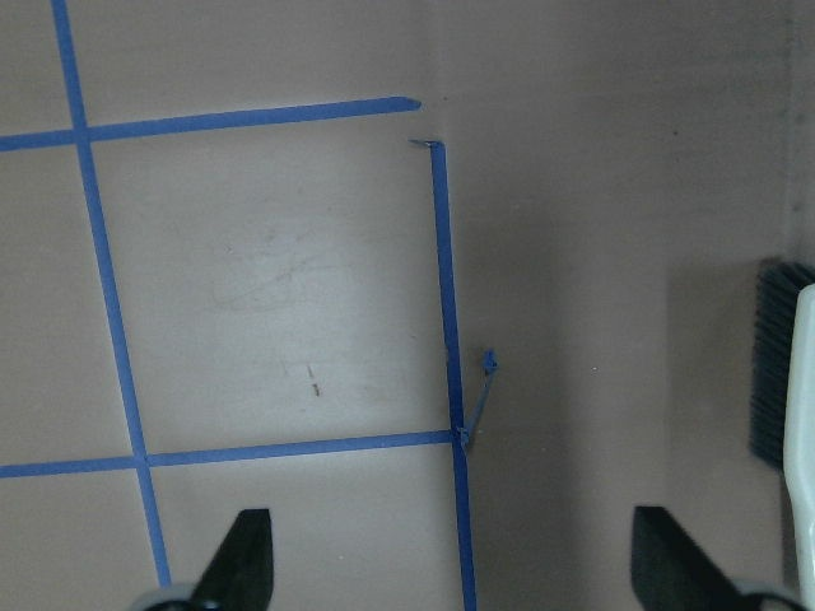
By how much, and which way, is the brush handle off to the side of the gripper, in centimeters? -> 23.9 centimeters right
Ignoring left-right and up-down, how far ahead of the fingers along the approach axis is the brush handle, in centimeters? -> approximately 22.2 centimeters
